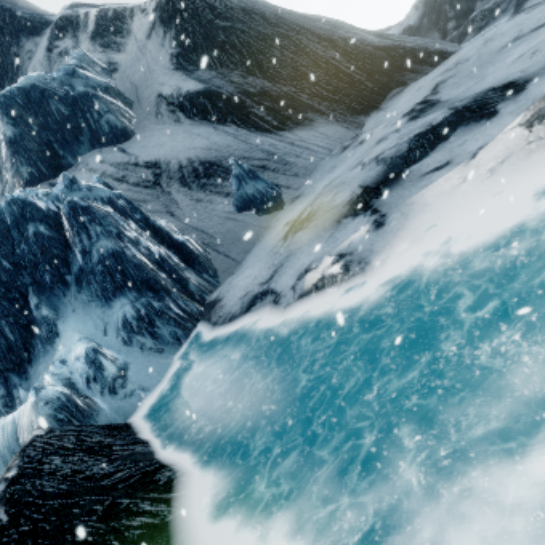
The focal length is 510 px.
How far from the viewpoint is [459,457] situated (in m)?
4.17

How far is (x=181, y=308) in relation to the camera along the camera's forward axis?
13.0m

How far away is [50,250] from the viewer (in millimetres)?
14787

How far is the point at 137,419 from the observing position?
32.0 ft

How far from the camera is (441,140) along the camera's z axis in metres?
10.6

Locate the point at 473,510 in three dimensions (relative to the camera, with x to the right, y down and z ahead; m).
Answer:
(1.48, 1.75, 3.66)

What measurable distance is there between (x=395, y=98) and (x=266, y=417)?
17115mm

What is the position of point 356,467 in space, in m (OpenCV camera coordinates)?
(0.82, 1.90, 4.88)

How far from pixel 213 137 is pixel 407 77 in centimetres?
892

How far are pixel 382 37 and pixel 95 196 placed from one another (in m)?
16.4

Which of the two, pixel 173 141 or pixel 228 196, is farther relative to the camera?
pixel 173 141

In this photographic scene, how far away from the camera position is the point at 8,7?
3337 cm

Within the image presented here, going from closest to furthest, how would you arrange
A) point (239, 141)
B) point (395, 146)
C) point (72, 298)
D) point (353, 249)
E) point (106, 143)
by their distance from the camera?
point (353, 249) → point (395, 146) → point (72, 298) → point (239, 141) → point (106, 143)

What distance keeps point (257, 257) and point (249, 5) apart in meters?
15.7

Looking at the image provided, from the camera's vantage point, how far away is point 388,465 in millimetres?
4624

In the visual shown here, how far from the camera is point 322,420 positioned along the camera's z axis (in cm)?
598

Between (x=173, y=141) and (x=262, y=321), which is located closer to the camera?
(x=262, y=321)

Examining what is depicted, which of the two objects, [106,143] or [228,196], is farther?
[106,143]

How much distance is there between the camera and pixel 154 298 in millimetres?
13015

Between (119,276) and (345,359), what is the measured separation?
27.2 feet

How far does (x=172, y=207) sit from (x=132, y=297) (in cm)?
539

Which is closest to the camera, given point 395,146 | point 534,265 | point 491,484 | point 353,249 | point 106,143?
point 491,484

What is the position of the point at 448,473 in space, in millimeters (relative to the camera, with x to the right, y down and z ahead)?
(1438, 1653, 4110)
